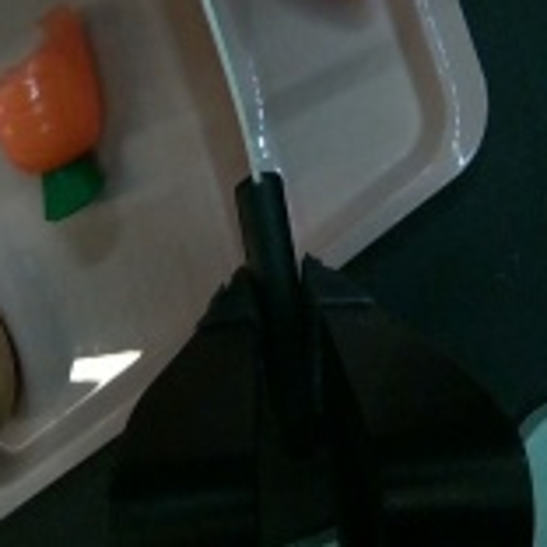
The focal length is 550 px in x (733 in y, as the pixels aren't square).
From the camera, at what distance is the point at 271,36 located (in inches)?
7.14

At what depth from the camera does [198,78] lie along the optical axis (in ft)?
0.614

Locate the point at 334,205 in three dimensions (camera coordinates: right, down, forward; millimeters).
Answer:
(20, -17, 181)

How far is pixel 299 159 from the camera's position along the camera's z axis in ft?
0.598

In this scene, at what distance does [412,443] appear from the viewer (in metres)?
0.077

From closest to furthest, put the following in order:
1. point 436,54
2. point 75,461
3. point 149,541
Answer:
1. point 149,541
2. point 436,54
3. point 75,461

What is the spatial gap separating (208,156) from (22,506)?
120 mm

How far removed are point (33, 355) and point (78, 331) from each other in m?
0.019

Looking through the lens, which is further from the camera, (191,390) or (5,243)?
(5,243)

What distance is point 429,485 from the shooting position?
0.074m

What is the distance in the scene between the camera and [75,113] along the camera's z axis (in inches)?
6.59

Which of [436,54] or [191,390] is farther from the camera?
[436,54]

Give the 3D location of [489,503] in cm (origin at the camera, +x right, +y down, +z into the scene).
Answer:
(2.9, 2.3, 7.4)

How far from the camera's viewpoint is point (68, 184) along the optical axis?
0.178m

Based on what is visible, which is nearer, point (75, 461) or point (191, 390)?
point (191, 390)

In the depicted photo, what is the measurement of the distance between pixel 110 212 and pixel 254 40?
0.067 metres

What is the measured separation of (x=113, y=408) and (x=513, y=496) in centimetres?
14.8

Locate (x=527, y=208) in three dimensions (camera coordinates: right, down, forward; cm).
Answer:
(8.2, -1.6, 17.7)

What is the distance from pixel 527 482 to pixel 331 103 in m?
0.124

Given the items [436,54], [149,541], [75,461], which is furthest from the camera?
[75,461]

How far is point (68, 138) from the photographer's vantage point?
0.168m

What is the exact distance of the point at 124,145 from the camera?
0.192 metres

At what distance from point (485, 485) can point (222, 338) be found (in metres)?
0.048
